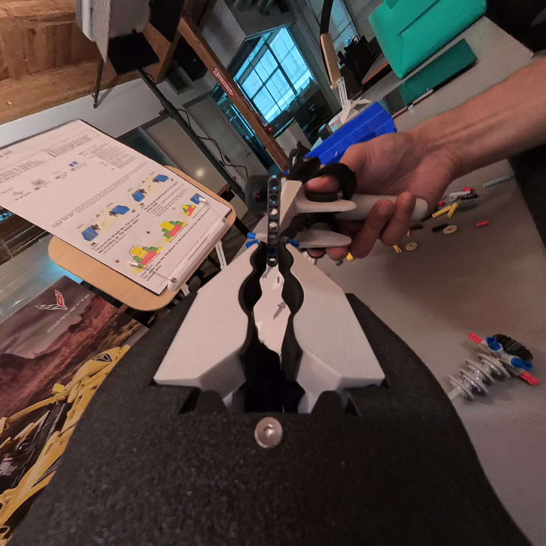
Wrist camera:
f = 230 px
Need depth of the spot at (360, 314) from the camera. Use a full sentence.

The camera is separated from the spot at (360, 314) by 8.6 centimeters.

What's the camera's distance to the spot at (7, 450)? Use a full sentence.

The camera sees the spot at (7, 450) at a depth of 24.6 centimeters.

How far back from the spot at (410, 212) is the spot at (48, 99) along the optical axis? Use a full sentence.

Compared with the spot at (410, 212), the spot at (48, 99) is farther from the lens by 296.6 centimeters.

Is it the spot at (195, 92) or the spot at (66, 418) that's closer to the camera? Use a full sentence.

Depth-wise, of the spot at (195, 92) and the spot at (66, 418), the nearer is the spot at (66, 418).

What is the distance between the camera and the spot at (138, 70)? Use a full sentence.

The z-distance from the camera to the spot at (138, 70) is 68.1 centimeters.

